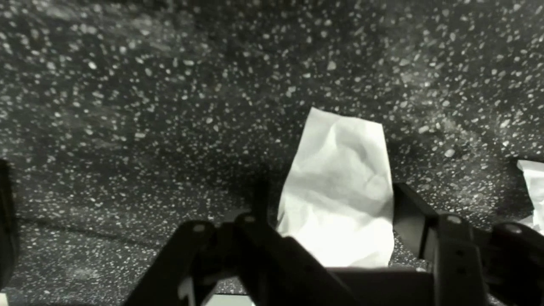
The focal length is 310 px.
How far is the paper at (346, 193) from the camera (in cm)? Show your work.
True size ~ 5.4 cm
Edges: (286, 179), (393, 204)
Apparent size = sqrt((393 - 286)**2 + (204 - 179)**2) = 110 px
Distance from the camera = focal length * true size / apparent size = 310 * 5.4 / 110 = 15.2 cm
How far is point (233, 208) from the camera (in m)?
0.179
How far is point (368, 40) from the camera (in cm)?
11.2
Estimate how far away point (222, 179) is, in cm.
16.2
